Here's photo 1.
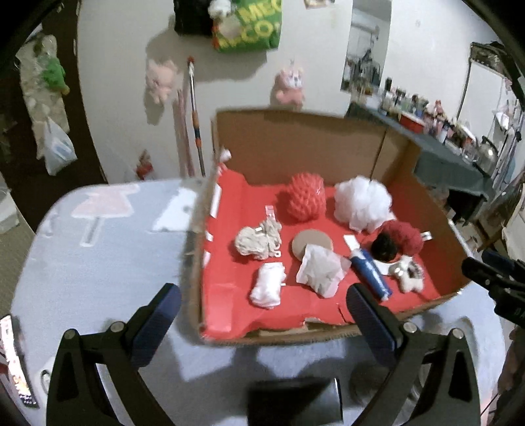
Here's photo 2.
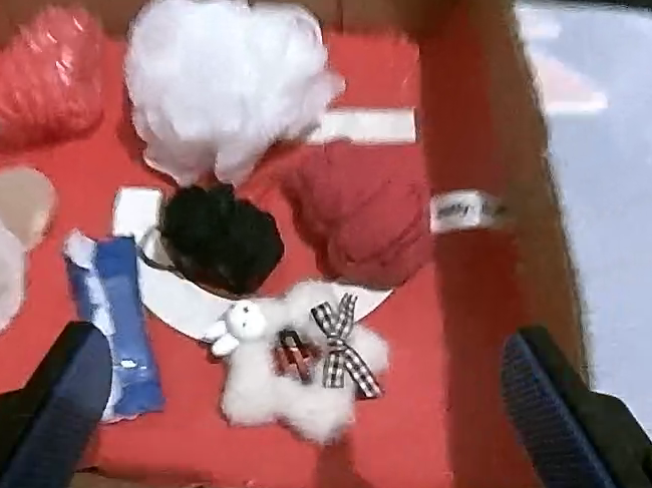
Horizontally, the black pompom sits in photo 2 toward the left.
